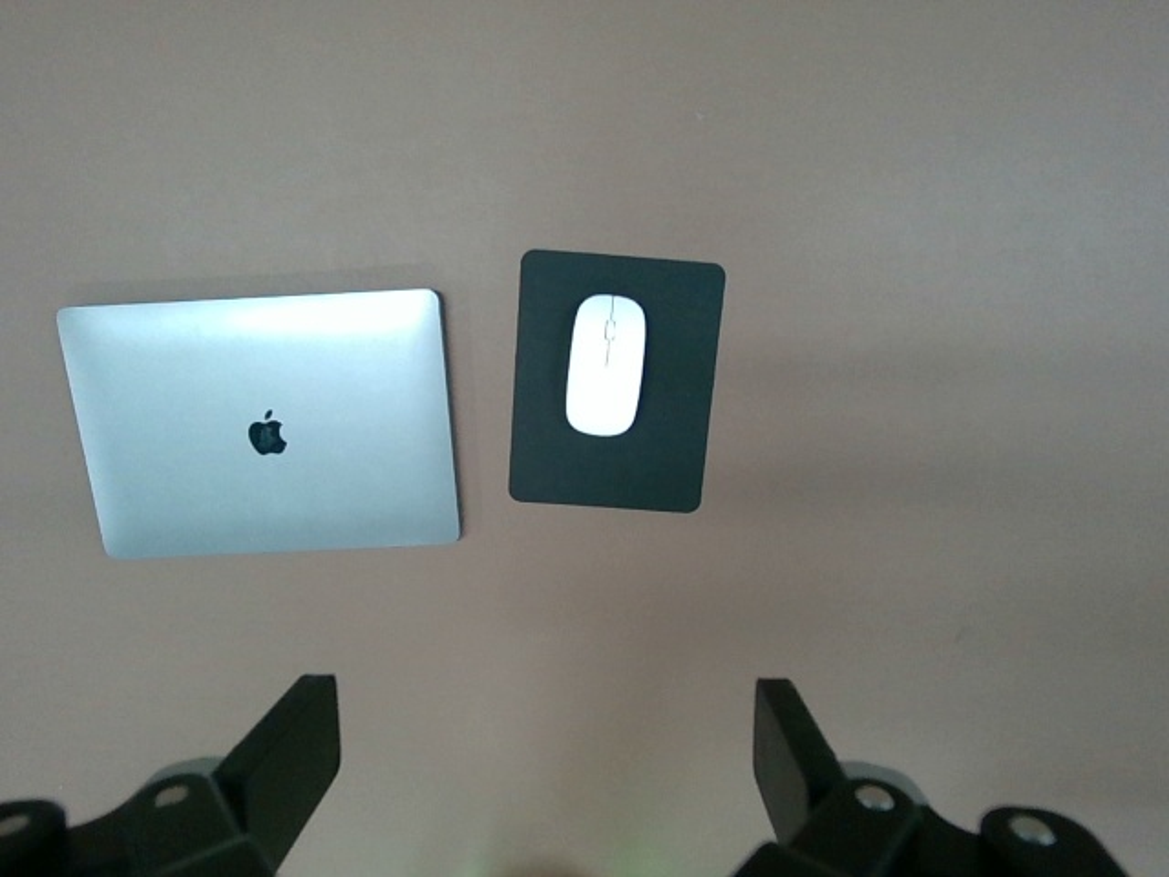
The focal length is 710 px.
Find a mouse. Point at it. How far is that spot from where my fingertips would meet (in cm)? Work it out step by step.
Where the fingertips would meet: pixel (545, 714), depth ≈ 16.4 cm
Mouse: pixel (603, 362), depth ≈ 56.0 cm
Forward = object depth - fingertip depth = 56.0 - 16.4 = 39.6 cm
Right of the fingertips ≈ 2.1 cm
Down from the fingertips ≈ -12.8 cm
Straight-line distance = √(forward² + right² + down²) = √(39.6² + 2.1² + (-12.8)²) = 41.7 cm
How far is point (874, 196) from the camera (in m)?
0.562
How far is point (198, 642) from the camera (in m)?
0.629
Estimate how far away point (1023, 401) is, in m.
0.601
